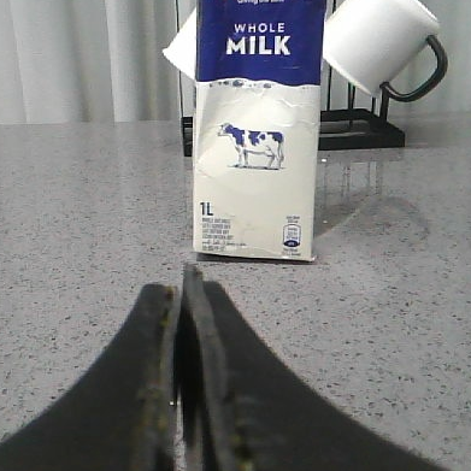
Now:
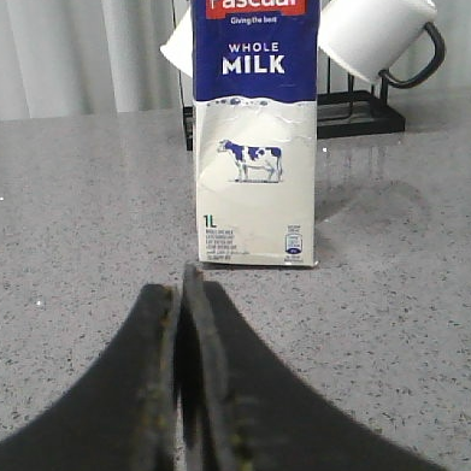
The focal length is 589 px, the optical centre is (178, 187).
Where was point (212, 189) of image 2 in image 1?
[211, 175]
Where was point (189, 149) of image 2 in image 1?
[187, 154]
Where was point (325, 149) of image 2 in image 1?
[324, 160]
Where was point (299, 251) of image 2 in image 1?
[297, 243]
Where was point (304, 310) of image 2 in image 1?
[301, 300]
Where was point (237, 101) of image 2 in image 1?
[240, 83]
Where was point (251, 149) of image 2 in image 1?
[252, 134]
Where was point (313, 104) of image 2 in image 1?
[318, 88]
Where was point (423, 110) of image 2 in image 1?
[422, 130]
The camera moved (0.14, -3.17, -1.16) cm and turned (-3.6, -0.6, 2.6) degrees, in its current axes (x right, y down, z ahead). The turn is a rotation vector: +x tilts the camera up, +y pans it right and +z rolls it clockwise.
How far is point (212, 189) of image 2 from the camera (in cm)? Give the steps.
Match in image 1: (211, 175)
Lens distortion: small
With the camera's turn undone = (211, 175) rotated by (3.6, 0.6, -2.6) degrees = (216, 136)
Disparity in y = 136 - 189 = -53 px
Pixels from centre = 136 - 187 = -51 px
Depth = (focal length * move down - pixels from centre * move ahead) / disparity = (589 * (-3.17) - (-51) * (-1.16)) / (-53) = (-1867.13 - 59.16) / (-53) = -1926.29 / (-53) = 36.3 cm
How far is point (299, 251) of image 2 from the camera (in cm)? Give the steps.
Match in image 1: (297, 243)
Lens distortion: small
With the camera's turn undone = (297, 243) rotated by (3.6, 0.6, -2.6) degrees = (305, 200)
Disparity in y = 200 - 251 = -51 px
Pixels from centre = 200 - 187 = 13 px
Depth = (focal length * move down - pixels from centre * move ahead) / disparity = (589 * (-3.17) - 13 * (-1.16)) / (-51) = (-1867.13 - (-15.08)) / (-51) = -1852.05 / (-51) = 36.3 cm
